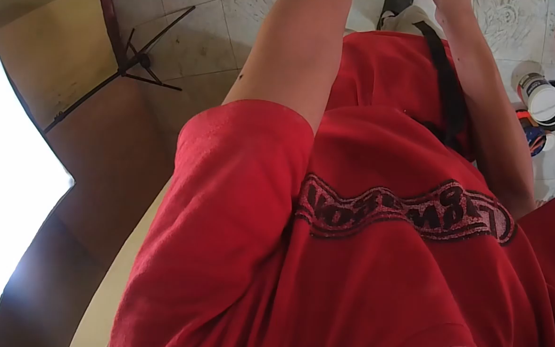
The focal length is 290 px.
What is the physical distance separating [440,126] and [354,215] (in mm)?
192

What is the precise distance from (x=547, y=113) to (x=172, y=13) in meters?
1.925

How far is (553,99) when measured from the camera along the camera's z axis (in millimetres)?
786

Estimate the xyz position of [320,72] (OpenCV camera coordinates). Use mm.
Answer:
(32, -79, 216)

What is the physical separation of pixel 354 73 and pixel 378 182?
18.3cm

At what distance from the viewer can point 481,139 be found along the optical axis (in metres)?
0.296

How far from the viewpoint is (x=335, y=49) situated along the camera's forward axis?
0.765ft

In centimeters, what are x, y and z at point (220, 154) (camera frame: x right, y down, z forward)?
(-3.6, -1.1, 17.8)

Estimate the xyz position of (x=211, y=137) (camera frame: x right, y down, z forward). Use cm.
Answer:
(-4.5, -2.3, 19.1)

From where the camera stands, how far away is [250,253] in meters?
0.166

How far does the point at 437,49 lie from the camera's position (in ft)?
1.164

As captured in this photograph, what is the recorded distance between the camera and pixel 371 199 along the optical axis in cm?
21.9

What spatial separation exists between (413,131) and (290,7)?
0.161 metres

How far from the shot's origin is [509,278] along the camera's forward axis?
0.141 m

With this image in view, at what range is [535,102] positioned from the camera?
33.12 inches

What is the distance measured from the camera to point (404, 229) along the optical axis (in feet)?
0.593

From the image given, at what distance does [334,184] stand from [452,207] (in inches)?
3.98
